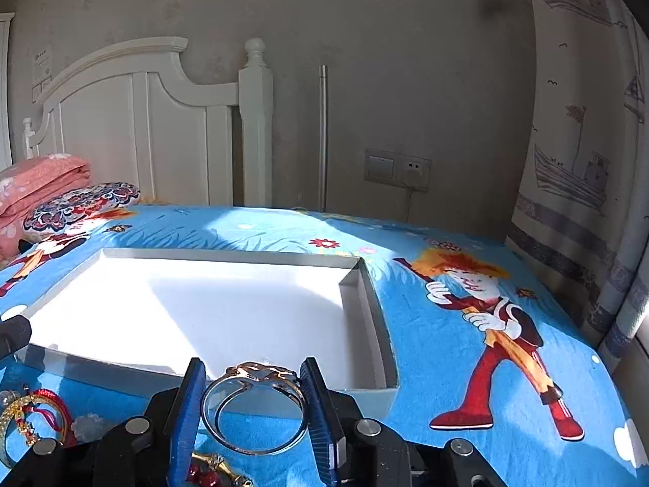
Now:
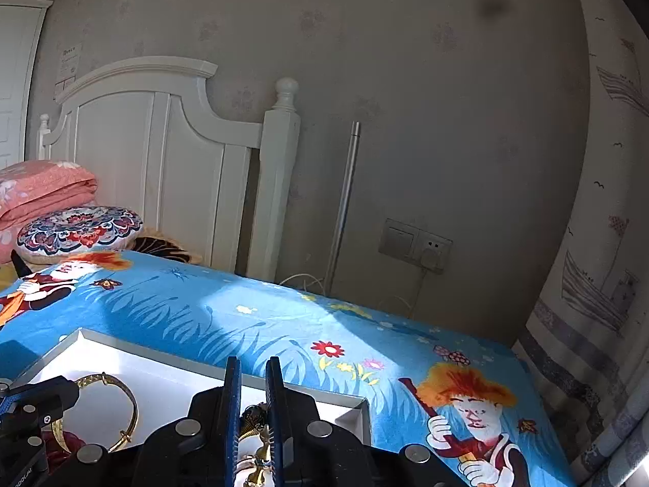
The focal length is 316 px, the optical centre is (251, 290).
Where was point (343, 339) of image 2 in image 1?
[338, 237]
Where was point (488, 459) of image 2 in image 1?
[491, 312]
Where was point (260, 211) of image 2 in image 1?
[248, 160]
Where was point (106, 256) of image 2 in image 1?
[113, 212]
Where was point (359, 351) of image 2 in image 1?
[353, 243]
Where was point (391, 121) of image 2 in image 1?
[355, 61]
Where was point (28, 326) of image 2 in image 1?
[51, 269]
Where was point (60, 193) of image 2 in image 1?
[56, 183]
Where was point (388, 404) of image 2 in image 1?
[386, 274]
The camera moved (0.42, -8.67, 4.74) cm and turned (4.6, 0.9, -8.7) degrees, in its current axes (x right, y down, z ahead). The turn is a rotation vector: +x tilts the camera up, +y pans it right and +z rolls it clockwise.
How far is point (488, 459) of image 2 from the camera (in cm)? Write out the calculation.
Same point in image 1: (491, 312)
Lens distortion: too large to triangulate
Estimated depth ≈ 21.4 cm
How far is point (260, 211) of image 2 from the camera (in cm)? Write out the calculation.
Same point in image 1: (248, 160)
Lens distortion: too large to triangulate
Estimated depth ≈ 80.1 cm
